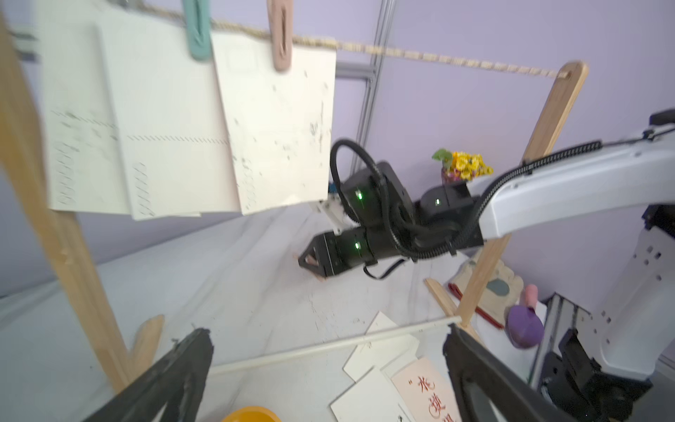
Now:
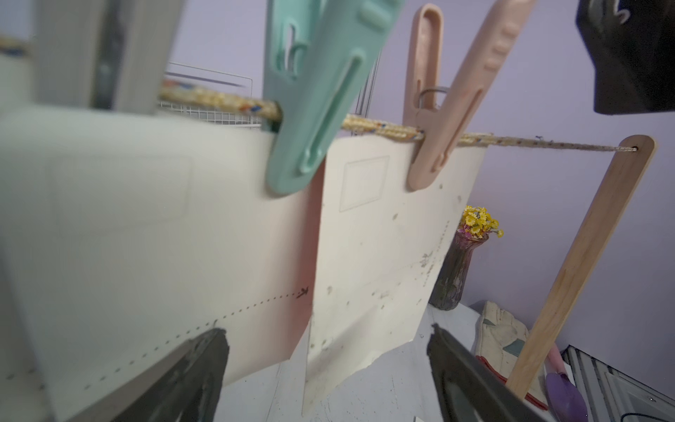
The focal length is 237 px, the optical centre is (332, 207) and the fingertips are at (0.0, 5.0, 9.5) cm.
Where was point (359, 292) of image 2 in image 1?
[262, 136]
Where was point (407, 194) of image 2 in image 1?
[278, 74]
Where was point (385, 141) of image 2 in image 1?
[253, 38]
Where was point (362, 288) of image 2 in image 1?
[264, 133]
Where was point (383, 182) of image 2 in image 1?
[256, 61]
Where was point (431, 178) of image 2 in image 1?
[287, 63]
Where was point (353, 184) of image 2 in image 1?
[235, 58]
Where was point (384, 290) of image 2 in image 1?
[284, 143]
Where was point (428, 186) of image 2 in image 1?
[289, 69]
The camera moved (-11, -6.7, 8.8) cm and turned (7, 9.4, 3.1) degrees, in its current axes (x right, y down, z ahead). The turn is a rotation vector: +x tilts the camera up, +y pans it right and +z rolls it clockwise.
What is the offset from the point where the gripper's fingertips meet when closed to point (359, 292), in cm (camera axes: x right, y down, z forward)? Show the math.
Match in image 1: (262, 136)
Lens distortion: small
With the camera's turn undone = (262, 136) rotated by (-7, -9.4, -3.1) degrees = (217, 168)
Shift in x = 217 - 359 = -142 px
Pixels from centre = 217 - 332 = -115 px
Depth = (focal length * move right - pixels from centre * move ahead) / shift = (237 * (-11) - (-115) * 8.8) / (-142) = (-2607 - (-1012)) / (-142) = -1595 / (-142) = 11.2 cm
Right of the camera ≈ 1.3 cm
Down from the camera ≈ 3.8 cm
Offset = (right, down, depth) - fingertips = (1.3, 3.8, 11.2) - (0.0, 5.0, 9.5) = (1.3, -1.2, 1.7) cm
Is that point where the fingertips would close? no
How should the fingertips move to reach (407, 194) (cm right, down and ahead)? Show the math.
Match in image 1: (278, 74)
Lens distortion: small
With the camera's turn undone = (278, 74) rotated by (-7, -9.4, -3.1) degrees = (233, 108)
Shift in x = 233 - 407 = -174 px
Pixels from centre = 233 - 332 = -99 px
Depth = (focal length * move right - pixels from centre * move ahead) / shift = (237 * (-11) - (-99) * 8.8) / (-174) = (-2607 - (-871.2)) / (-174) = -1735.8 / (-174) = 10.0 cm
Right of the camera = (x - centre x) * depth / focal length = (407 - 332) * 10.0 / 237 = 3.2 cm
Down from the camera = (y - centre y) * depth / focal length = (194 - 207) * 10.0 / 237 = -0.5 cm
Offset = (right, down, depth) - fingertips = (3.2, -0.5, 10.0) - (0.0, 5.0, 9.5) = (3.2, -5.5, 0.5) cm
Is that point where the fingertips would close? no
